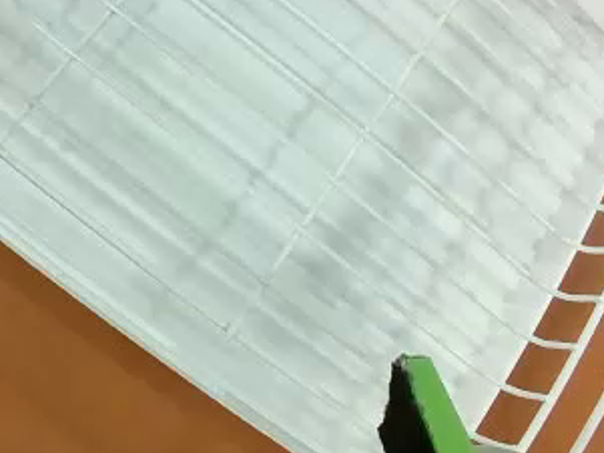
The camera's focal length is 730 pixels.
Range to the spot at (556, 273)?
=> That's 0.365m.
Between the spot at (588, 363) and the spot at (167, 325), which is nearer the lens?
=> the spot at (167, 325)
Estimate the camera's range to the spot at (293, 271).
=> It's about 0.323m away.
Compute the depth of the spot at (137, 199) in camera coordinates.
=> Its depth is about 0.302m.
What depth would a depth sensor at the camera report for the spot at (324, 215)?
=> Around 0.329m.
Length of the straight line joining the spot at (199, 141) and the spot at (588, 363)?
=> I'd say 0.241m.
